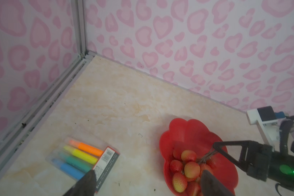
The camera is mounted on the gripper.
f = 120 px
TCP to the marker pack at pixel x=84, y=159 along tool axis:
15 centimeters.
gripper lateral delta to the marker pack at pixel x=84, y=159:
15 centimeters left.
